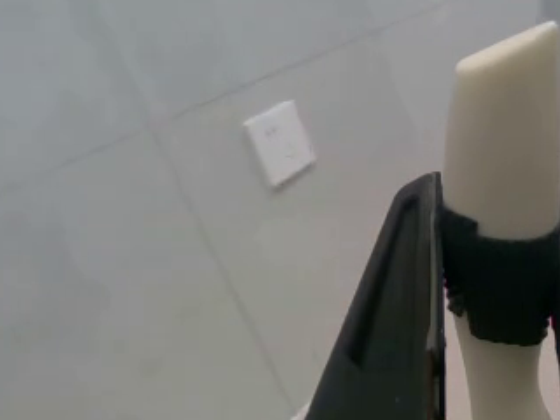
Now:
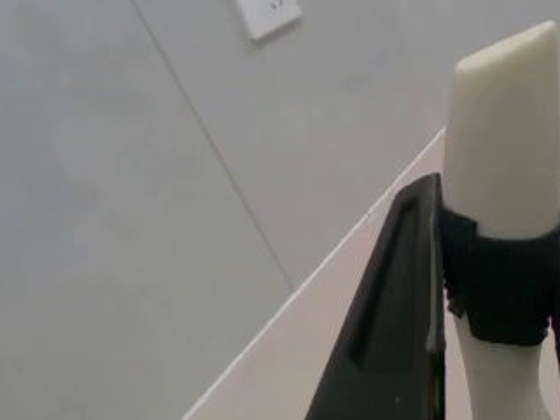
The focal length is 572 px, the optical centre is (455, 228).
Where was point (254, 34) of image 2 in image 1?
[273, 181]
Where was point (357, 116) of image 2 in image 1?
[361, 245]
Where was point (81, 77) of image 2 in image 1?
[122, 234]
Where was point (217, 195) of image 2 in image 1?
[231, 328]
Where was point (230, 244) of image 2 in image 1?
[239, 373]
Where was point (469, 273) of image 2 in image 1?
on the gripper
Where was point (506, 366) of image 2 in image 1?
on the gripper
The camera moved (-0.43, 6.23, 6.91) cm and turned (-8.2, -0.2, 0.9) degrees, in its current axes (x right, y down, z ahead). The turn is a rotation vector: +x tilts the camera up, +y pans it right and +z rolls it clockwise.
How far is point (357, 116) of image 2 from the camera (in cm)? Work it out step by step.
Match in image 1: (361, 245)
Lens distortion: small
With the camera's turn undone = (361, 245) rotated by (8.2, 0.2, -0.9) degrees = (362, 164)
Parallax in y = 164 - 116 = 48 px
Pixels from centre = 164 - 228 = -64 px
Depth = (focal length * move down - pixels from centre * move ahead) / parallax = (572 * 6.23 - (-64) * 6.91) / 48 = (3563.56 - (-442.24)) / 48 = 4005.8 / 48 = 83.5 cm
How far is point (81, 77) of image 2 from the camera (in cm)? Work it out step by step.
Match in image 1: (122, 234)
Lens distortion: too large to triangulate
Depth by eye ≈ 49.1 cm
